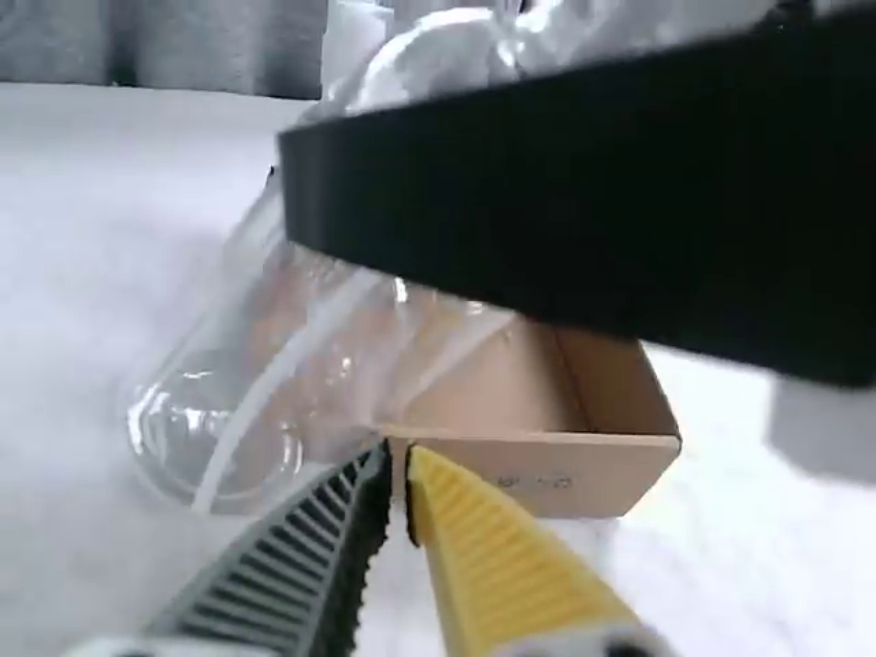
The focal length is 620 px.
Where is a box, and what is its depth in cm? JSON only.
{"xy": [557, 414], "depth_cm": 28.4}
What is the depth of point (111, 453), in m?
0.23
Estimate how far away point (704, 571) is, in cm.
24.5
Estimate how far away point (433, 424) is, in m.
0.27
